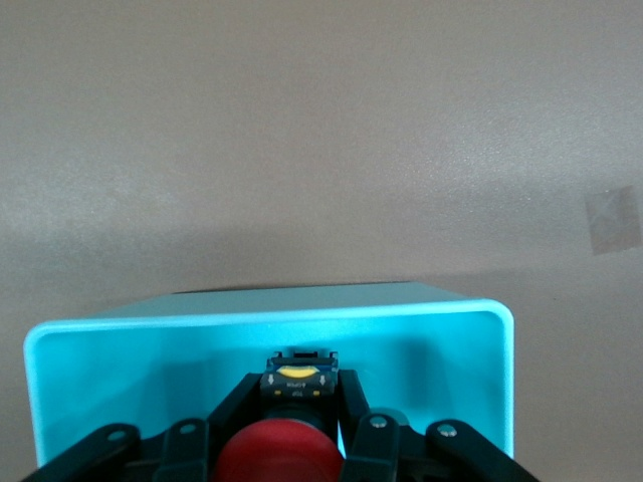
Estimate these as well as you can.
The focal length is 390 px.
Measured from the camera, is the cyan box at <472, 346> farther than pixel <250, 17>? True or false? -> false
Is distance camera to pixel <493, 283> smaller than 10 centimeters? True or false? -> false
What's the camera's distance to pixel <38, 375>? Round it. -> 11 centimeters
